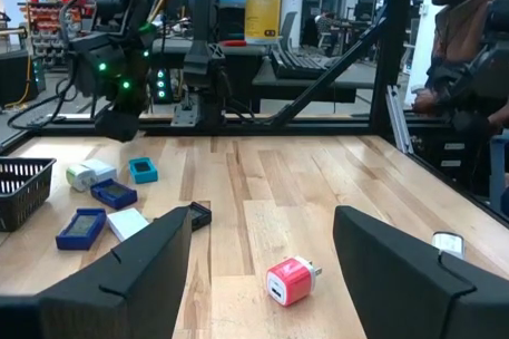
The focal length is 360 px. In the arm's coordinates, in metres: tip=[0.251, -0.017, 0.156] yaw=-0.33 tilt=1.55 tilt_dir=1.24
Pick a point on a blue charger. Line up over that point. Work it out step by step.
Blue charger: pixel (110, 192)
Where the gripper would land: below the picture
Gap right in the picture ≈ -0.174 m
Gap up in the picture ≈ 0.337 m
Picture right, in the arm's axes = (cos(yaw), sin(yaw)) = (cos(-0.33), sin(-0.33)) = (0.946, -0.324)
Picture up, in the arm's axes = (-sin(yaw), cos(yaw)) = (0.324, 0.946)
Move = gap right × picture right + gap up × picture up = -0.174 × (0.946, -0.324) + 0.337 × (0.324, 0.946) = (-0.055, 0.375) m
Goal = tip + move = (0.251, -0.017) + (-0.055, 0.375) = (0.196, 0.358) m
Distance to move = √((-0.055)² + 0.375²) = 0.379 m
Lined up already (within 0.02 m)? 0.379 ≥ 0.02, so no
